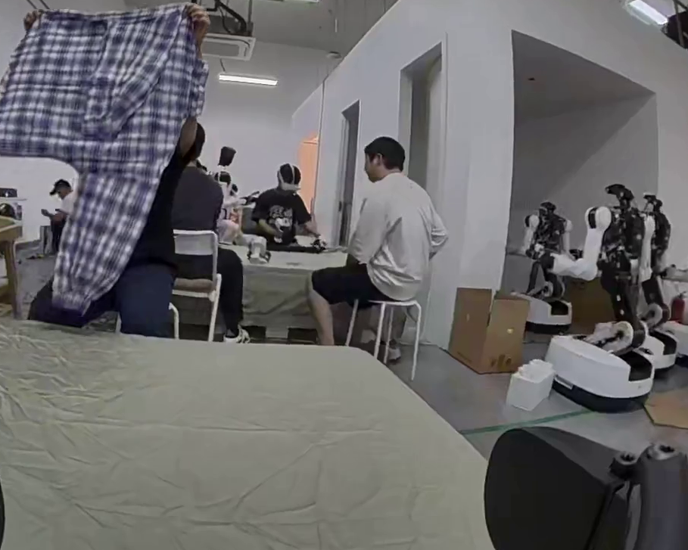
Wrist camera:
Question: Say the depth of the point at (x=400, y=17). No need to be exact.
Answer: 379 centimetres

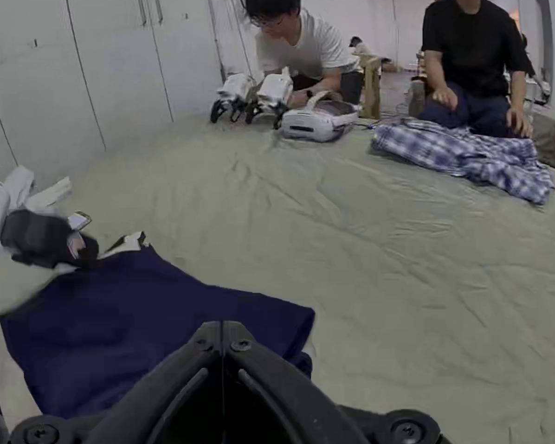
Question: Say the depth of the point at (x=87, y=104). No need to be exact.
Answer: 93 centimetres

